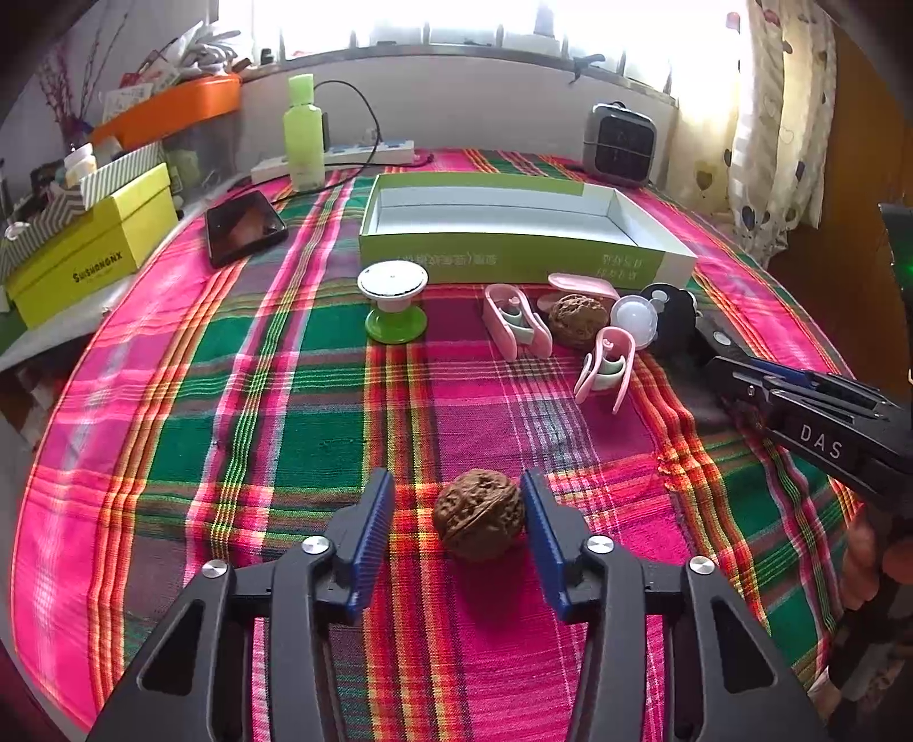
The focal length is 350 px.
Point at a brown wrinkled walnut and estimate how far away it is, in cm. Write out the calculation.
Position in the image: (477, 516)
Opposite edges: (443, 488), (513, 539)
Size in pixels = sqrt((513 - 443)^2 + (539 - 488)^2) = 87 px
Physical size: about 2.7 cm
Distance from the camera = focal length * physical size / size in pixels = 350 * 2.7 / 87 = 10.9 cm
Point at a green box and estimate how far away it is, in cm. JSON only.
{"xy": [530, 214], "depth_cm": 29.9}
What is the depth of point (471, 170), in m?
0.411
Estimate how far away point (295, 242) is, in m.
0.254
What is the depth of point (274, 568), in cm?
6.8
